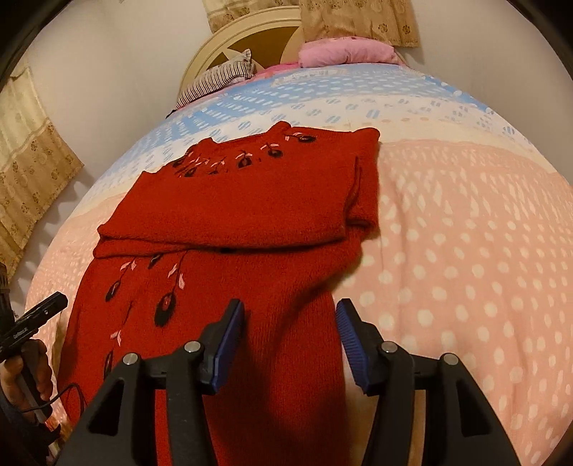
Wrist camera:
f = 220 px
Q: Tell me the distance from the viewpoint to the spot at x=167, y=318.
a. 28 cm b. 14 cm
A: b
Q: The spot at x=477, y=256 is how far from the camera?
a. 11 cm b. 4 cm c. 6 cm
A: a
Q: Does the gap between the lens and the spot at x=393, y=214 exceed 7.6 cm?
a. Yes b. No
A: a
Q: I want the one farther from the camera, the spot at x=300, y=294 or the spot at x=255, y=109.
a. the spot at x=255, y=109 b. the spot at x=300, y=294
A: a
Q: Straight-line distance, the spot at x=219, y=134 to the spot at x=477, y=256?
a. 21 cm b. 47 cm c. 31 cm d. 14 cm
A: b
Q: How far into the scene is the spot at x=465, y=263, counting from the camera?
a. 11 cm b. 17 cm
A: a
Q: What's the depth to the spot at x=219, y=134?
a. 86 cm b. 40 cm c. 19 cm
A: b
